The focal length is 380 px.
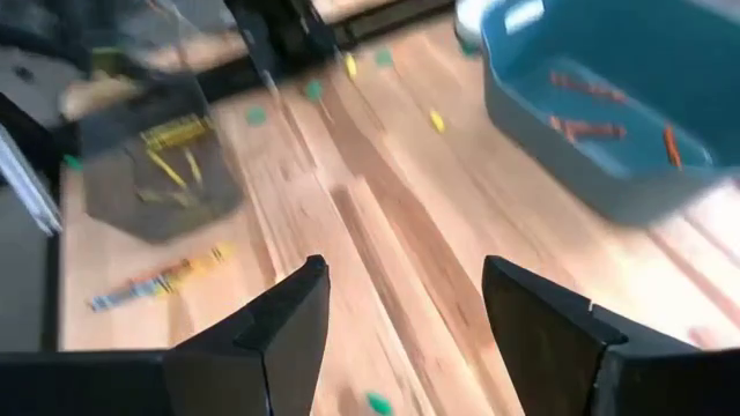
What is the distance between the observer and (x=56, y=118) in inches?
20.75

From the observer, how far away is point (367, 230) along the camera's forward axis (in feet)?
1.35

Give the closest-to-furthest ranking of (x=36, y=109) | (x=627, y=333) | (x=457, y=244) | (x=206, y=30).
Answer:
1. (x=627, y=333)
2. (x=457, y=244)
3. (x=36, y=109)
4. (x=206, y=30)

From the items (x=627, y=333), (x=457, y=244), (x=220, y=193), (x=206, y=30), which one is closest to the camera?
(x=627, y=333)

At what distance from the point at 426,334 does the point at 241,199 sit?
10.50 inches

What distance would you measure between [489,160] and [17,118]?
0.57 m

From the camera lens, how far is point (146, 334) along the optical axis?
0.38 m

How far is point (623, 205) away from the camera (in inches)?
13.68

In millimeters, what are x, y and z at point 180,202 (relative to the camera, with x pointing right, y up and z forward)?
(-236, 7, 450)

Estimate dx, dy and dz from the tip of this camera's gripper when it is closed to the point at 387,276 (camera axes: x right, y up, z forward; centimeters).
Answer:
(0.1, -5.1, 27.3)

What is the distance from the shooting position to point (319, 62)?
55.8cm

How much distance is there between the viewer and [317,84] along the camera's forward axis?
54.2 centimetres

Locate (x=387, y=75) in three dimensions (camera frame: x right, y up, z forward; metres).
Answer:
(0.016, 0.191, 0.536)

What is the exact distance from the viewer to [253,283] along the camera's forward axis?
39.4cm

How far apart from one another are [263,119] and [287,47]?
110mm

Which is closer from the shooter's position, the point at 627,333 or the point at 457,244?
the point at 627,333

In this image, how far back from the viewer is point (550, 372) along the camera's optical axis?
72 mm

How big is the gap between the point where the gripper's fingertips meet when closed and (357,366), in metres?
0.27

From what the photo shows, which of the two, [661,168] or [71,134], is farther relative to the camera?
[71,134]

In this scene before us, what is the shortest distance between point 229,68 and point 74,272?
337 millimetres

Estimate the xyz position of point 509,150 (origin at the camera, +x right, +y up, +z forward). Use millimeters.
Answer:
(157, 69, 444)

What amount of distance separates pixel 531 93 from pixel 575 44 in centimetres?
8.0

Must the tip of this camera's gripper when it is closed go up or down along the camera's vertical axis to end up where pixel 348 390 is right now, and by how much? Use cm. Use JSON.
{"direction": "down", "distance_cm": 14.3}

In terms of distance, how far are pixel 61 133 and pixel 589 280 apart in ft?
2.20

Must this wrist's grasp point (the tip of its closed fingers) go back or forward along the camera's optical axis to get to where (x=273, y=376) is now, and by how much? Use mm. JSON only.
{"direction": "back", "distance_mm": 48}

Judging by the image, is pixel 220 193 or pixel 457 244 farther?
pixel 220 193

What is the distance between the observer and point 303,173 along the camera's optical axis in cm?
46.2
